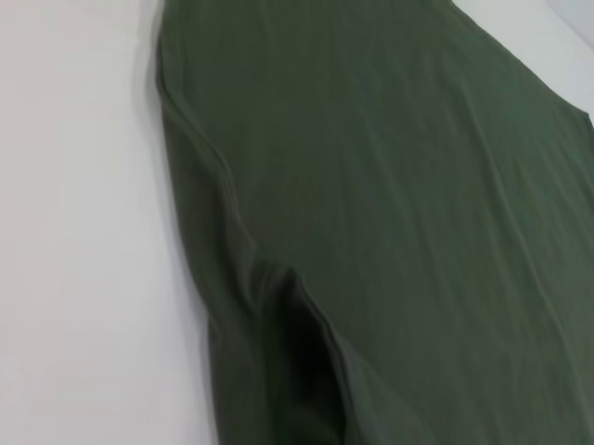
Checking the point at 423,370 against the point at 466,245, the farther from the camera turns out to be the point at 466,245.
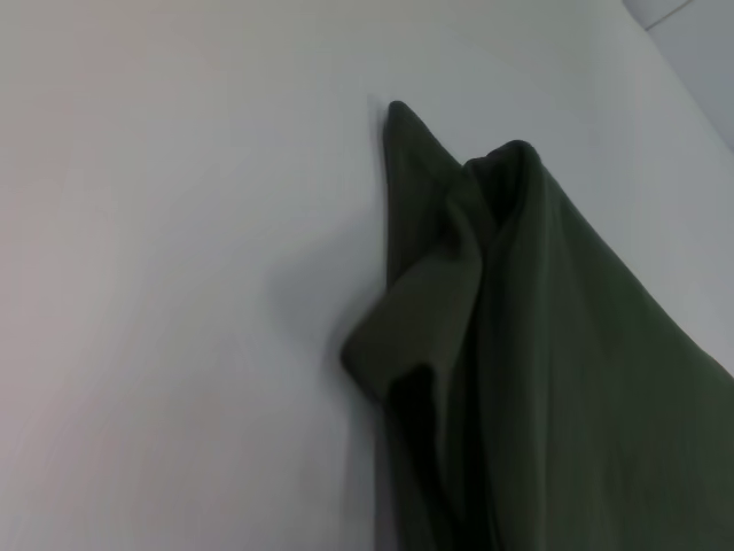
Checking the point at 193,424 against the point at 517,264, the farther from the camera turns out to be the point at 517,264.
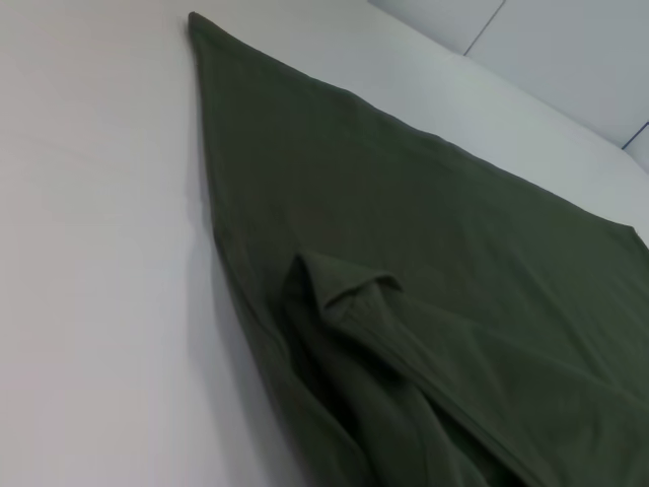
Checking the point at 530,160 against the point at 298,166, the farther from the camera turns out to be the point at 530,160.
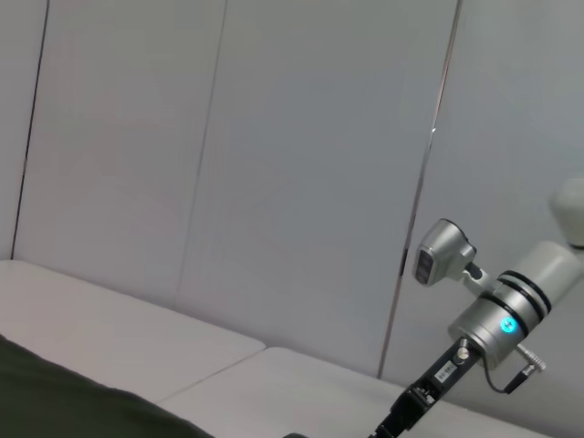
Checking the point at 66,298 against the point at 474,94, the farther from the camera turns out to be the point at 66,298.
